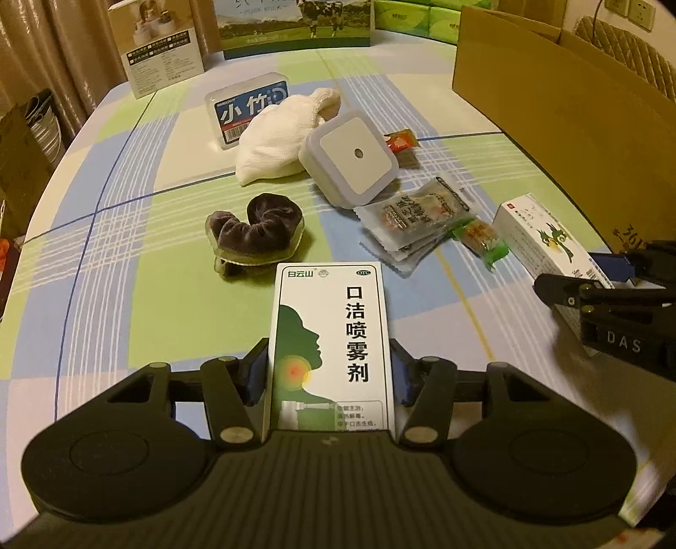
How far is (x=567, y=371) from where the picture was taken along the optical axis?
15.2cm

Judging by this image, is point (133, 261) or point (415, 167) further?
point (415, 167)

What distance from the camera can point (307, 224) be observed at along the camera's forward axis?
0.759 ft

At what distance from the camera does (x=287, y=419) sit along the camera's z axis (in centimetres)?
12.0

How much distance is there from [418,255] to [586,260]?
0.126 meters

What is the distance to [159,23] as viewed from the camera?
330 millimetres

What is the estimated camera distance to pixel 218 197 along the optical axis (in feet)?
0.839

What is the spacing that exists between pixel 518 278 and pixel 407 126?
0.201 meters

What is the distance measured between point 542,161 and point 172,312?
361 millimetres

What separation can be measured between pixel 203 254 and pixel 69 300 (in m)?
0.135

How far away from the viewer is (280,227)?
0.620 ft

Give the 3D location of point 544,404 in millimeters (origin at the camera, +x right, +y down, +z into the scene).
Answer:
(55, 35, 62)

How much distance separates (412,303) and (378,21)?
682 millimetres

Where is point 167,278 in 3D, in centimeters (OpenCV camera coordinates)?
(-11.8, 0.6, 20.9)

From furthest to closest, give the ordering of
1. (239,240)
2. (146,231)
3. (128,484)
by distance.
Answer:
1. (146,231)
2. (239,240)
3. (128,484)

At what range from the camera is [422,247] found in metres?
0.204

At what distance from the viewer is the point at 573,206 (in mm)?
236

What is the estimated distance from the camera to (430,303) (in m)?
0.189

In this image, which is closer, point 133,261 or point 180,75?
point 133,261

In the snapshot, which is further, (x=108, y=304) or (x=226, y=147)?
(x=226, y=147)

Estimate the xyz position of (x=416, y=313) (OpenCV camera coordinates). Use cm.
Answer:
(5.2, 2.7, 18.5)

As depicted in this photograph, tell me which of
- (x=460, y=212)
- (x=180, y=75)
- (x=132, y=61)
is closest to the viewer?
(x=460, y=212)

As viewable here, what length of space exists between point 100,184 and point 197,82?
0.820 feet
